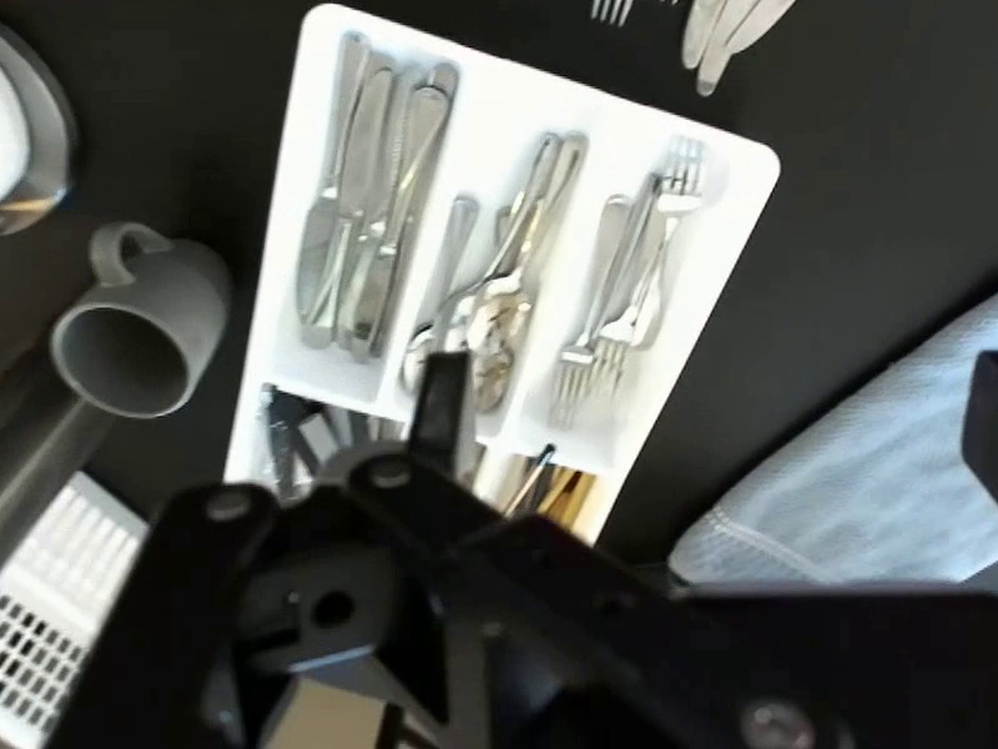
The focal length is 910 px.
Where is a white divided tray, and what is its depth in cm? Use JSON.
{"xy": [681, 343], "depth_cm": 62.5}
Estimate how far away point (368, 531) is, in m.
0.11
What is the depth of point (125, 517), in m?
0.79
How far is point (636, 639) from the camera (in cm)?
7.9
